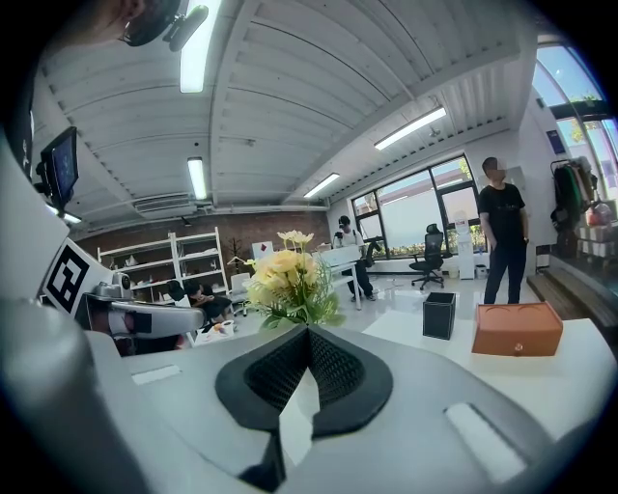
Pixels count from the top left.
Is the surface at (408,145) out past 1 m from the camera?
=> Yes.
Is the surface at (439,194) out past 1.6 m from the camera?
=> Yes.
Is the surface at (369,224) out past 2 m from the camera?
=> Yes.
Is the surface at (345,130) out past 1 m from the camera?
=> Yes.
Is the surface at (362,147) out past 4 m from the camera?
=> No.
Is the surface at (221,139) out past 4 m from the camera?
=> No.
